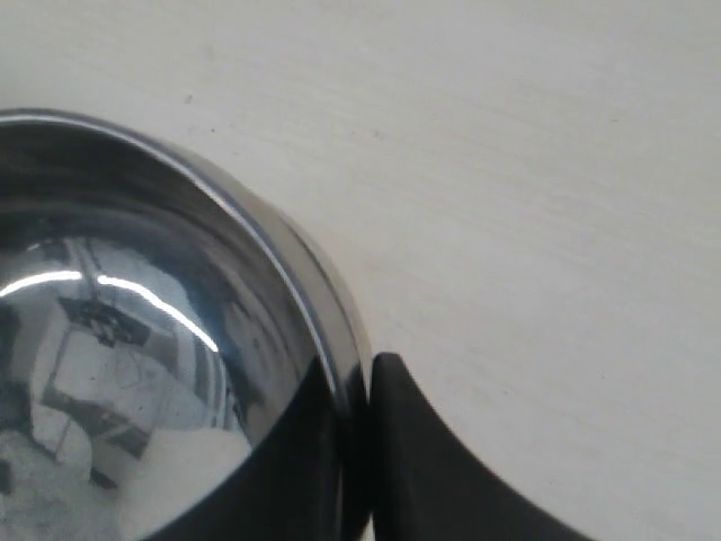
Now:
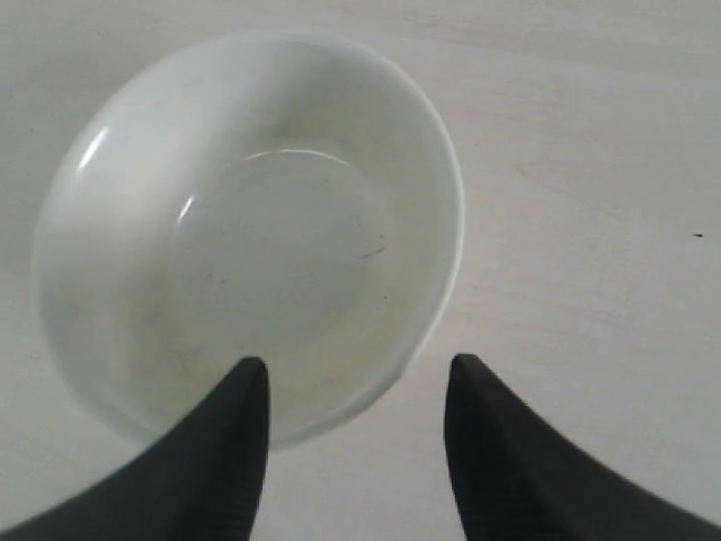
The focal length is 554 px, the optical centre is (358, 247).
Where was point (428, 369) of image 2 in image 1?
out of view
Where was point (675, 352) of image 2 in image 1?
out of view
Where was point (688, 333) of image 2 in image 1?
out of view
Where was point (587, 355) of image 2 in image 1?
out of view
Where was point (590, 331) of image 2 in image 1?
out of view
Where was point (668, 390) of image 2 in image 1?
out of view
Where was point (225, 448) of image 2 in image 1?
on the gripper
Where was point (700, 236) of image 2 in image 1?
out of view
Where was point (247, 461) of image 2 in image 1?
on the gripper
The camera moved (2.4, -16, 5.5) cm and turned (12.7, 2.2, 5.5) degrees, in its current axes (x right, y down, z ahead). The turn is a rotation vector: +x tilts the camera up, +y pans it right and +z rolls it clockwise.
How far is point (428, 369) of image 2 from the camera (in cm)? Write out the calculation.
Match in image 1: out of view, so can't triangulate
Estimated depth ≈ 18.4 cm
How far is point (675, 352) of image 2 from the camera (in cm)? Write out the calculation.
Match in image 1: out of view, so can't triangulate
Estimated depth ≈ 17.2 cm
